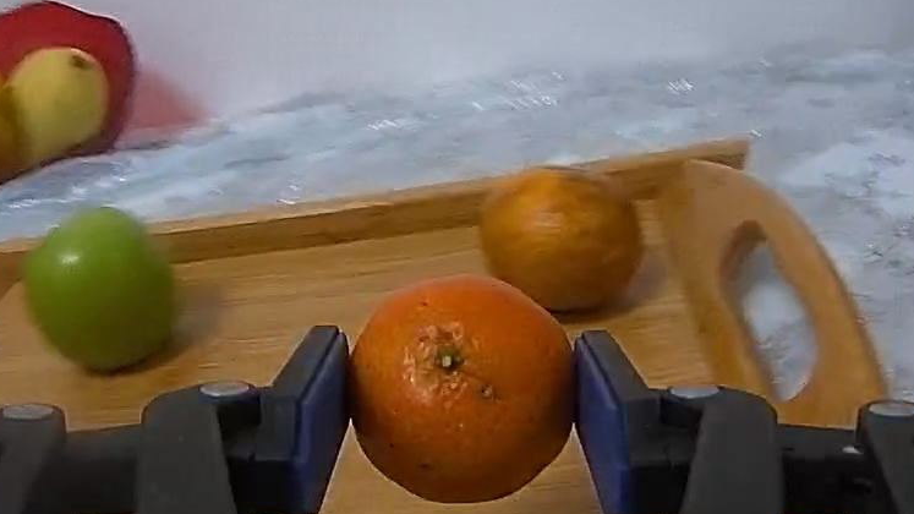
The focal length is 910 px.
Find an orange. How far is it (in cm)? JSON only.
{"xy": [461, 371], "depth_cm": 12.8}
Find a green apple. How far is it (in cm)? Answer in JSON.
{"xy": [102, 294], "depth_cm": 29.9}
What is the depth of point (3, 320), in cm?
36.7
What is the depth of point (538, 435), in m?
0.129
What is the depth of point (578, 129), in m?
0.519
